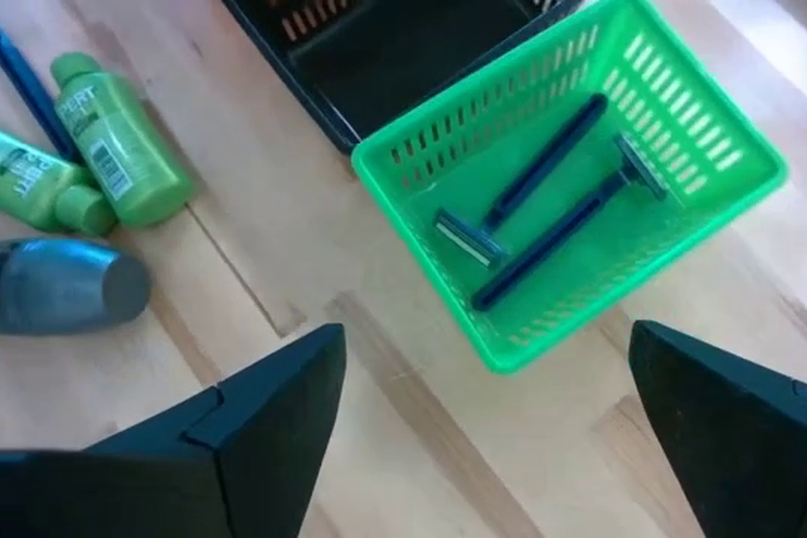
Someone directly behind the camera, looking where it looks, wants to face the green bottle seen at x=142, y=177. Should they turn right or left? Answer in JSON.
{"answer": "left"}
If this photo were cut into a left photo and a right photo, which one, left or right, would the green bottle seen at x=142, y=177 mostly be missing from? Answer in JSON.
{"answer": "right"}
